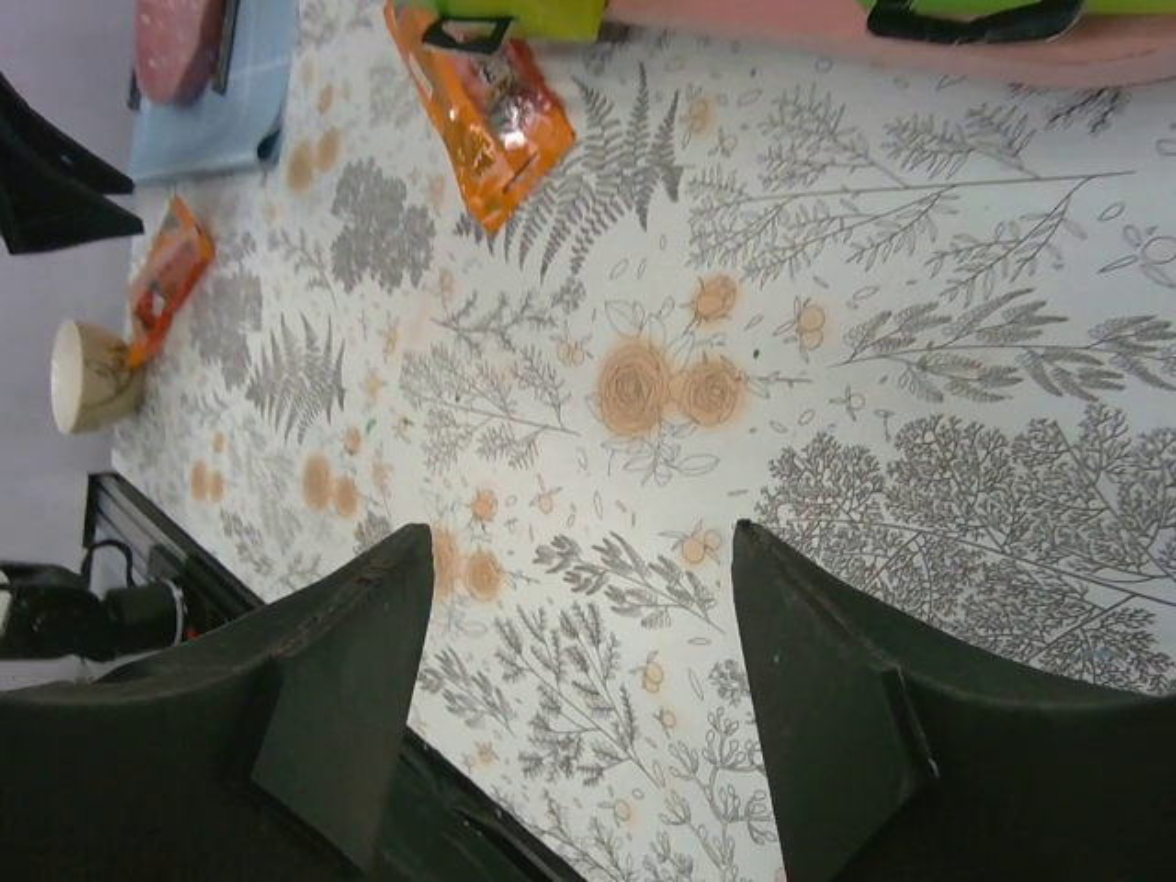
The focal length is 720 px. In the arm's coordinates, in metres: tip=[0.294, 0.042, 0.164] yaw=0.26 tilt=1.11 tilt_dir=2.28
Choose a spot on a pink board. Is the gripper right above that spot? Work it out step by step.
Pink board: at (1121, 50)
Going straight down, the gripper lands at: (857, 521)
Error right in the image ≈ 0.086 m
Error up in the image ≈ 0.127 m
Image right, in the arm's axes = (cos(yaw), sin(yaw)) = (cos(0.26), sin(0.26)) = (0.966, 0.257)
Image up, in the arm's axes = (-sin(yaw), cos(yaw)) = (-0.257, 0.966)
Move = error right * image right + error up * image up = 0.086 * (0.966, 0.257) + 0.127 * (-0.257, 0.966) = (0.050, 0.145) m
Goal = tip + move = (0.294, 0.042) + (0.050, 0.145) = (0.344, 0.187) m
Distance to move = sqrt(0.050^2 + 0.145^2) = 0.153 m
Lined up (within 0.02 m)? 0.153 >= 0.02, so no
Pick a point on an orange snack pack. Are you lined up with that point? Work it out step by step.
Orange snack pack: at (504, 127)
Going straight down, the gripper lands at: (857, 521)
Error right in the image ≈ -0.170 m
Error up in the image ≈ 0.200 m
Image right, in the arm's axes = (cos(yaw), sin(yaw)) = (cos(0.26), sin(0.26)) = (0.966, 0.257)
Image up, in the arm's axes = (-sin(yaw), cos(yaw)) = (-0.257, 0.966)
Move = error right * image right + error up * image up = -0.170 * (0.966, 0.257) + 0.200 * (-0.257, 0.966) = (-0.216, 0.150) m
Goal = tip + move = (0.294, 0.042) + (-0.216, 0.150) = (0.078, 0.192) m
Distance to move = sqrt((-0.216)^2 + 0.150^2) = 0.263 m
Lined up (within 0.02 m)? 0.263 >= 0.02, so no
